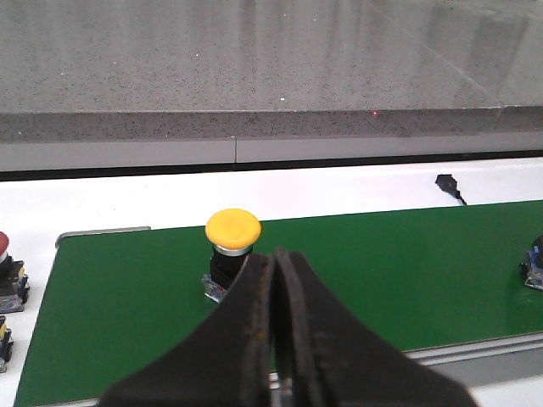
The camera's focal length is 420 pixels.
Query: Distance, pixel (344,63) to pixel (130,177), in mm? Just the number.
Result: 385
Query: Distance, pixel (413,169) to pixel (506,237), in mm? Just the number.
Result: 221
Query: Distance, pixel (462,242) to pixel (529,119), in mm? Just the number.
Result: 322
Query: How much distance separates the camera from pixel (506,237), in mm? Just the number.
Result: 416
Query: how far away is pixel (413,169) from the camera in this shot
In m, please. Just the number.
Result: 0.622
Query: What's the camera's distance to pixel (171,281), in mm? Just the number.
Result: 342
